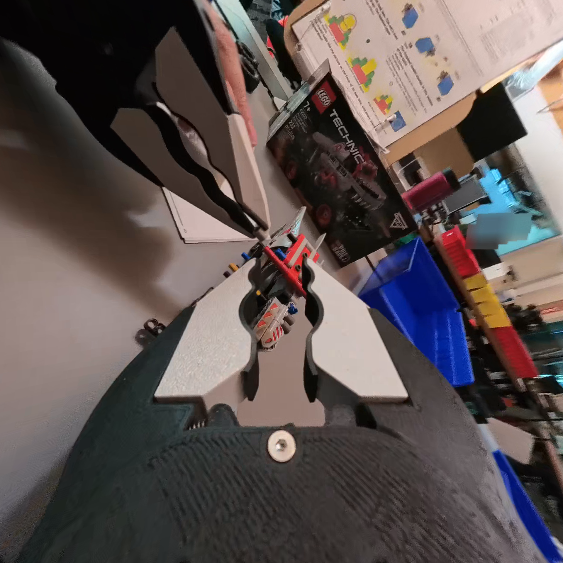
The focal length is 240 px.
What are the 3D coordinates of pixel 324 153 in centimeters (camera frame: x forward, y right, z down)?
(37.8, 6.8, -20.6)

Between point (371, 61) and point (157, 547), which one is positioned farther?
point (371, 61)

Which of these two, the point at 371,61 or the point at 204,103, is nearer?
the point at 204,103

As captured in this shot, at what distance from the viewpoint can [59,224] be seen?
0.158 metres

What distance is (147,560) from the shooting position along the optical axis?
0.036 meters

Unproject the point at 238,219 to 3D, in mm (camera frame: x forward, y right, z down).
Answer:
(154, -28, -41)

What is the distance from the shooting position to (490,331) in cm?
157.0

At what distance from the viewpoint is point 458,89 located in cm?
42.0

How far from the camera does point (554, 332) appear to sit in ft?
15.290

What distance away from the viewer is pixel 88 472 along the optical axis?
49 mm

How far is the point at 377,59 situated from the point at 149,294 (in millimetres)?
558

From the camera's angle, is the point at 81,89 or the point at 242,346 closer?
the point at 242,346

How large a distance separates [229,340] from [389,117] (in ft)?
1.717

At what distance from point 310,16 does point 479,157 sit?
136.0 centimetres

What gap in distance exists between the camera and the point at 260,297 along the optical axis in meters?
0.174

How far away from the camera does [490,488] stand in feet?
0.155

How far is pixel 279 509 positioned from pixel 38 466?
0.479 ft

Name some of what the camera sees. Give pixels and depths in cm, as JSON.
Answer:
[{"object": "truck model", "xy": [286, 262], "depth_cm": 17.1}]
